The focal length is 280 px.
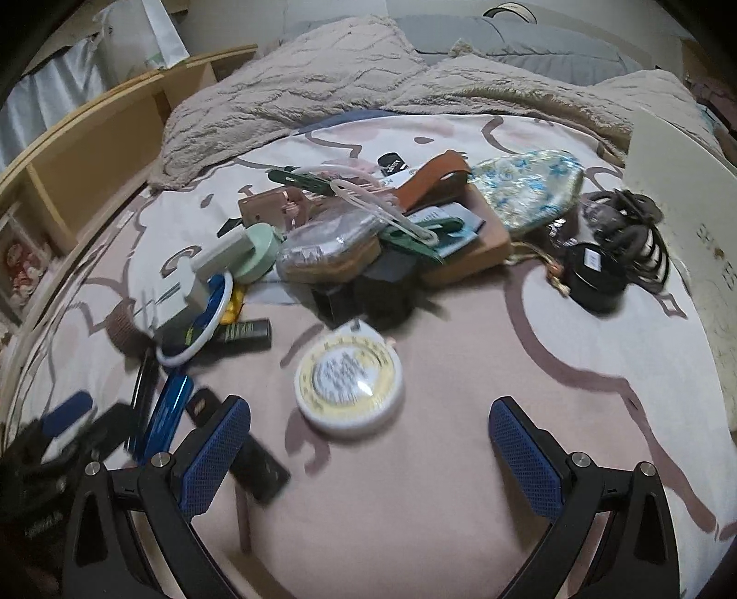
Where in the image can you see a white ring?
[203,323]

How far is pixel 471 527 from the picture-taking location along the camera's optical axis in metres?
0.086

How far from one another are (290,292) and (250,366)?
5.7 cm

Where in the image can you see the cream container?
[682, 203]

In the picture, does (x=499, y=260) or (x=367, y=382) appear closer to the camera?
(x=367, y=382)

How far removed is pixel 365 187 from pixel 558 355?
0.171m

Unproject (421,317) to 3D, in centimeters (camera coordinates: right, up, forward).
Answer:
(2.8, 0.0, 15.8)

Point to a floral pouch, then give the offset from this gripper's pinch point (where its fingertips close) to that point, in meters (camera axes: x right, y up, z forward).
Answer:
(530, 184), offset (0.115, 0.133, 0.039)

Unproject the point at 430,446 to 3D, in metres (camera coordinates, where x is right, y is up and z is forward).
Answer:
(0.026, -0.056, 0.113)

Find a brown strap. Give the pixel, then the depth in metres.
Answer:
(433,182), 0.166 metres

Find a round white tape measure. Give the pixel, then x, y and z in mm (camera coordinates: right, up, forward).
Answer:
[348, 390], at (-10, -32, 123)

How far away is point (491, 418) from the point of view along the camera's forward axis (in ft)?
0.364

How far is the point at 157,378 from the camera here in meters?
0.159

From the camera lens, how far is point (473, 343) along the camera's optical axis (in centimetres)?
14.1

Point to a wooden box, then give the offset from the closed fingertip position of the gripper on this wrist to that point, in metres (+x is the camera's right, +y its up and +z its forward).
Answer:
(465,258), offset (0.052, 0.069, 0.022)

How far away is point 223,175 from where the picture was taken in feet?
1.152

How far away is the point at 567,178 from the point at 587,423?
6.16 inches

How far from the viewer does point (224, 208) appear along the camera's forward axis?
280 mm

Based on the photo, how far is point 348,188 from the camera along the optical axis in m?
0.189

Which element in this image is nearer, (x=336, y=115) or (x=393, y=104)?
(x=393, y=104)

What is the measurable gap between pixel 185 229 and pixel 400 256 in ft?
0.889

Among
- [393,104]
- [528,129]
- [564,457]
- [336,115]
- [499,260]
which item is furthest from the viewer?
[336,115]

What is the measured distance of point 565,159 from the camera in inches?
5.97
